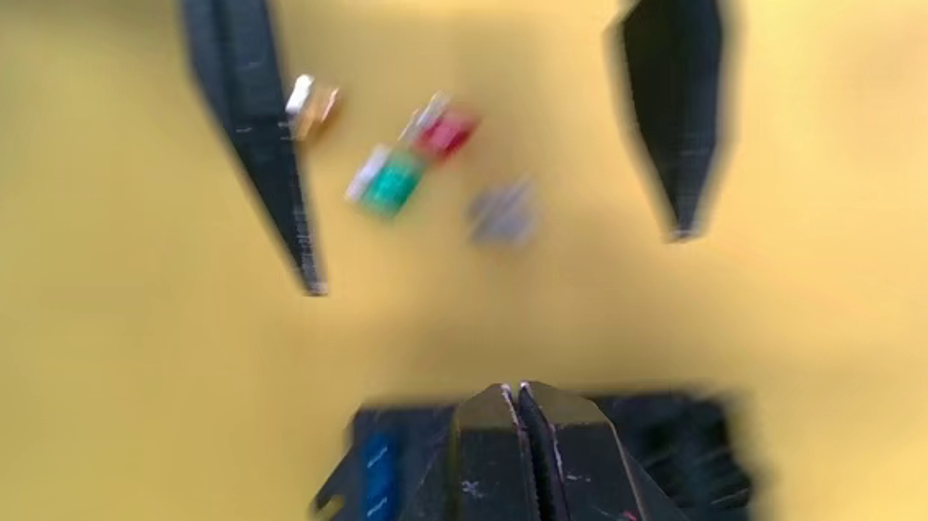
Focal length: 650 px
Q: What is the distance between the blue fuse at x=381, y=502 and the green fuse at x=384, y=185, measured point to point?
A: 10.2 centimeters.
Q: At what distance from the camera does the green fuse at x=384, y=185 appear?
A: 19.9 centimeters.
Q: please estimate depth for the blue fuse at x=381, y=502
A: 14.1 centimeters.
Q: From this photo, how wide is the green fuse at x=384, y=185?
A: 1.8 centimeters.
